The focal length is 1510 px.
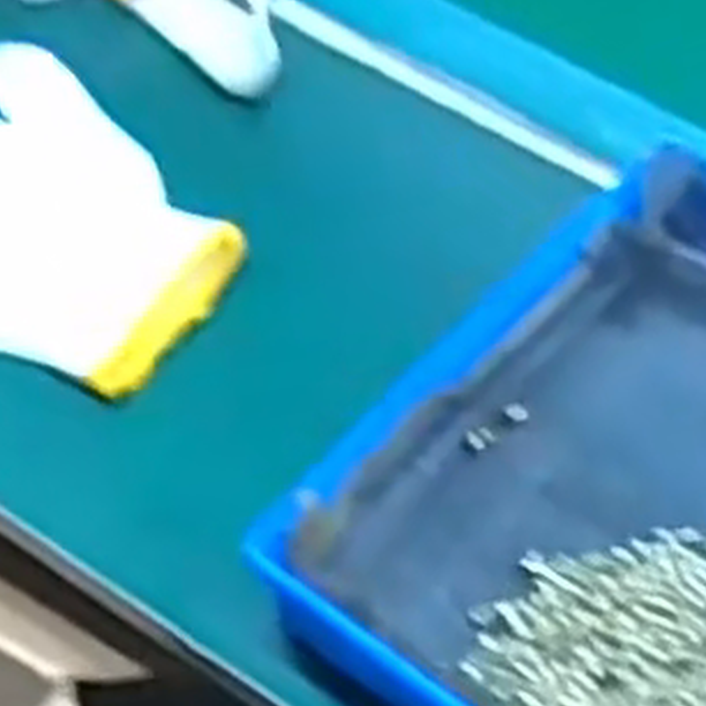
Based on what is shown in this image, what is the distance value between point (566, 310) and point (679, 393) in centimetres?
5.1

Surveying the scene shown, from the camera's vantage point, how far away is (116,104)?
0.624 metres

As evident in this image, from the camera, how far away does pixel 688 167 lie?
549mm

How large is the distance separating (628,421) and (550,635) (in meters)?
0.097

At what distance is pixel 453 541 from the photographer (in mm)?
492

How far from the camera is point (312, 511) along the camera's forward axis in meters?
0.458

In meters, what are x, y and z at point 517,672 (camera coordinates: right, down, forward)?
(0.051, 0.098, 0.457)

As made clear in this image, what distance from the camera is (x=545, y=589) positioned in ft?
1.566

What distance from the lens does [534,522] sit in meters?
0.500

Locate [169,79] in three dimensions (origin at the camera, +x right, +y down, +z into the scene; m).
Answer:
(-0.074, -0.110, 0.632)

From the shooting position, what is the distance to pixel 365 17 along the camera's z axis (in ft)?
2.202

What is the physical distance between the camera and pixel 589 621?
47.0 cm

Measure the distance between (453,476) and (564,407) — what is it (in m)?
0.051

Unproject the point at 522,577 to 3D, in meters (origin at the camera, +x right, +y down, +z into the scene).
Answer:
(0.055, 0.073, 0.483)

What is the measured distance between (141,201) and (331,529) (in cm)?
19.1

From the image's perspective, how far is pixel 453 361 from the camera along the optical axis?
0.516 m

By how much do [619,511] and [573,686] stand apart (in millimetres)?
75

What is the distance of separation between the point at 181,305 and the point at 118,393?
0.041 m
